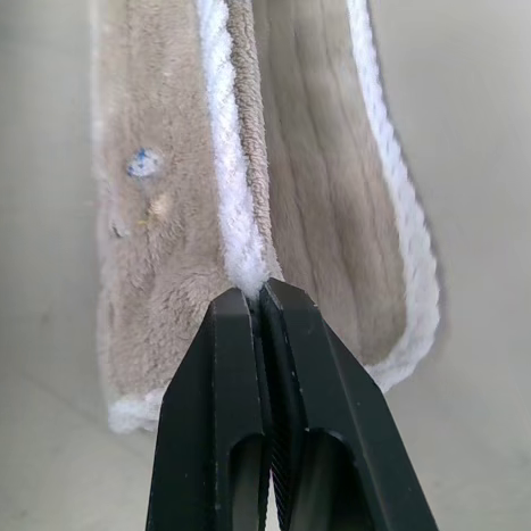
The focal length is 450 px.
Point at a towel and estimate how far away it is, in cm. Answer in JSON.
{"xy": [248, 164], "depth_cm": 9.9}
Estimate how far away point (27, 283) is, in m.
0.17
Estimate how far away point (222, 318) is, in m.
0.08
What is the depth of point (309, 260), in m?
0.15
